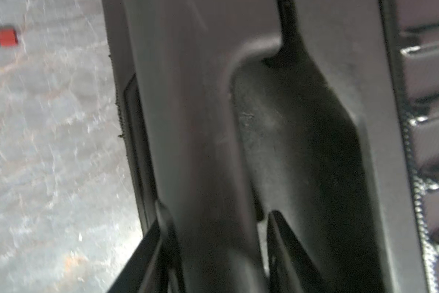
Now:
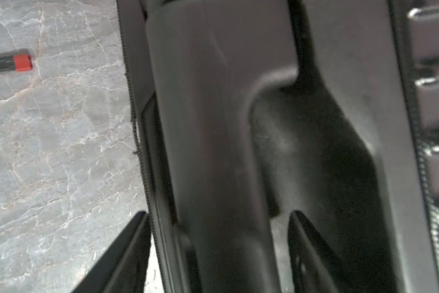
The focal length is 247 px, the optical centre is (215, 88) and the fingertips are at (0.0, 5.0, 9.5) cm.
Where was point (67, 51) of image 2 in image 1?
[55, 28]
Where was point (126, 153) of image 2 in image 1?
[114, 134]
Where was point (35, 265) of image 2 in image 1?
[18, 245]
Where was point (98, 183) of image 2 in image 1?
[85, 164]
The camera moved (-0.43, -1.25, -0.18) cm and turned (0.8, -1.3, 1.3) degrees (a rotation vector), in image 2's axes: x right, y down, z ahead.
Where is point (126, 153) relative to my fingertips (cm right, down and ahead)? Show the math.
Match in image 1: (114, 134)
Lens distortion: small, but non-square pixels can throw off triangulation
Estimated depth ≈ 24.2 cm
Right of the camera ≈ -8.8 cm
Down from the camera ≈ 6.0 cm
From the fingertips = (right, down, depth) - fingertips = (-8.8, 6.0, 24.2) - (0.0, 5.0, 9.5) = (-8.8, 1.0, 14.7) cm
Would the fingertips close on that exact spot? no
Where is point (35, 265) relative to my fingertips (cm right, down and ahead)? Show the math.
Match in image 1: (18, 245)
Lens distortion: small, but non-square pixels can throw off triangulation
Estimated depth ≈ 22.2 cm
Right of the camera ≈ -16.3 cm
Down from the camera ≈ 15.0 cm
From the fingertips = (right, down, depth) - fingertips = (-16.3, 15.0, 22.2) - (0.0, 5.0, 9.5) = (-16.3, 10.0, 12.7) cm
Would the fingertips close on that exact spot? no
